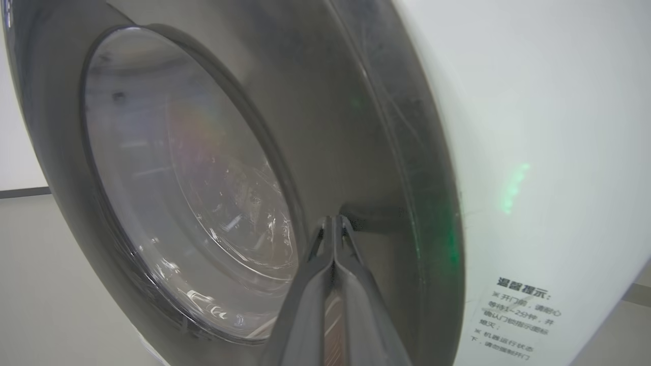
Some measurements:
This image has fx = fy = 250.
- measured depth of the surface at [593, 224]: 8.5 centimetres
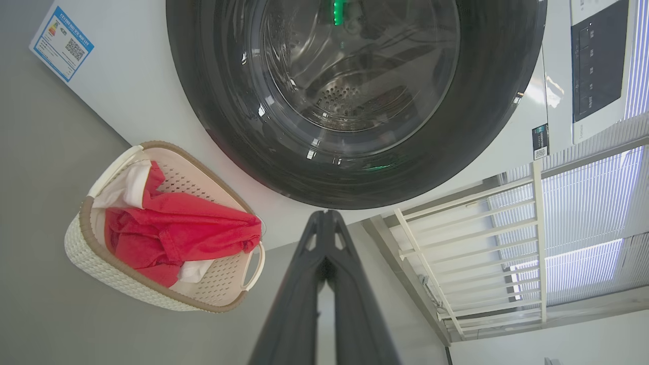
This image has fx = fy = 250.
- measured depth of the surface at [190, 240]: 41.1 centimetres
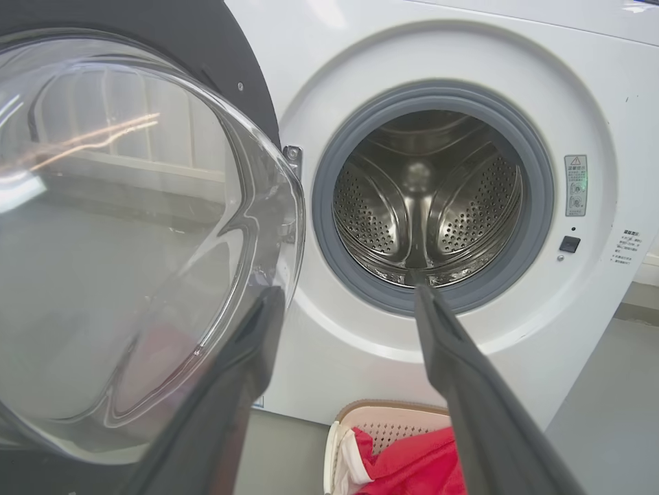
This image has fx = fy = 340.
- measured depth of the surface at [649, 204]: 37.6 centimetres
